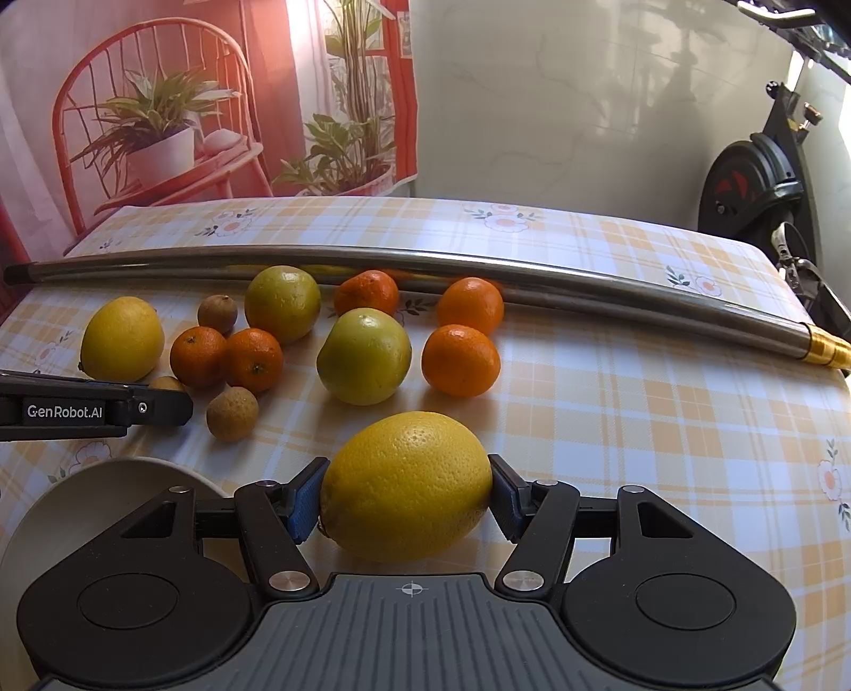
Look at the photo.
Query: Which way must the fruit at pixel x=363, y=356 move to reach the cloth at pixel x=638, y=404, left or right?
Result: right
Query: is the fruit at pixel x=363, y=356 more than 0.08 metres across
Write 1 for yes and 0 for no.
Result: 0
